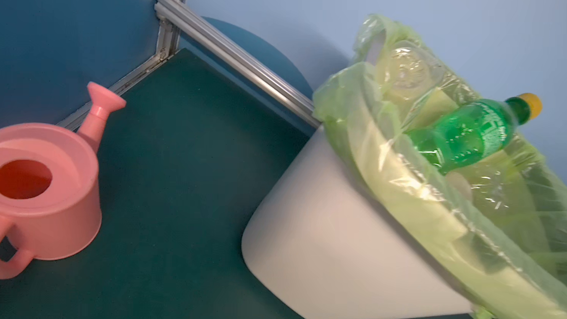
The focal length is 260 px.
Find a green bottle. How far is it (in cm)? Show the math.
Pixel: (474, 131)
Opposite edges: (467, 104), (490, 154)
Apparent size = √((490 − 467)² + (154 − 104)²) = 55 px
Physical size ≈ 5.6 cm
Depth = focal length × physical size / apparent size = 260 × 5.6 / 55 = 26.5 cm
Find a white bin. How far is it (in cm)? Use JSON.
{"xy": [326, 248], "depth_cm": 25.8}
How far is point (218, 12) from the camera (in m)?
0.511
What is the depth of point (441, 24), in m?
0.415
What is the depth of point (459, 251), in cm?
16.1
